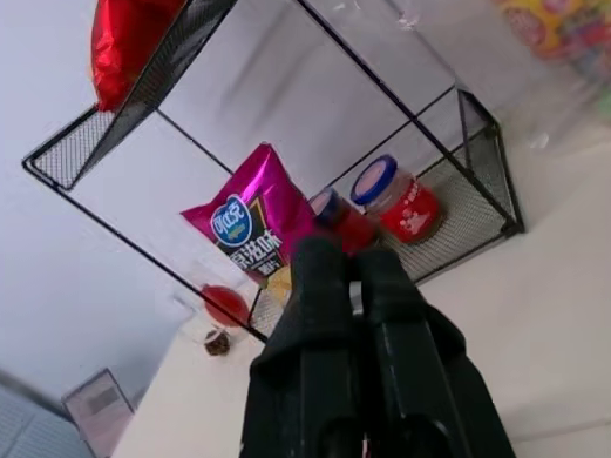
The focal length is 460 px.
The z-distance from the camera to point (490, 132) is fifty centimetres.
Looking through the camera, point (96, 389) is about one hundred twelve centimetres away.
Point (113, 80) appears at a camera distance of thirty-eight centimetres.
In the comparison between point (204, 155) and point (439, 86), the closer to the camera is point (439, 86).
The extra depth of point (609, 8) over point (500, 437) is twenty-three centimetres.
